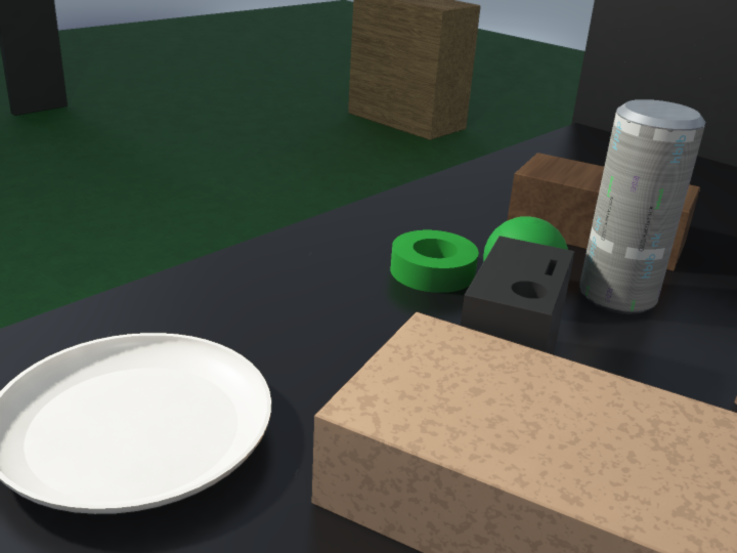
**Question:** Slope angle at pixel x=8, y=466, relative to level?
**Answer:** 32°

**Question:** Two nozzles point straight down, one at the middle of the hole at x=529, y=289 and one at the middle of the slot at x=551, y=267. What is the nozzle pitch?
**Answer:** 0.032 m

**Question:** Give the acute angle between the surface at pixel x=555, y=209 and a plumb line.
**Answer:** 0°

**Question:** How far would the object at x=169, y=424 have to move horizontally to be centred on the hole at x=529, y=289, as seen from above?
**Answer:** 0.203 m

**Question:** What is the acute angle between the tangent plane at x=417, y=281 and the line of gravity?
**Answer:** 0°

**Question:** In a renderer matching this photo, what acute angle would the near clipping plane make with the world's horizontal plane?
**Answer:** 62°

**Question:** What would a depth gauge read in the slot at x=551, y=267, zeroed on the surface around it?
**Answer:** 0.006 m

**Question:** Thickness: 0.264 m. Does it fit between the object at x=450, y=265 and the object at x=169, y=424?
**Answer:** no

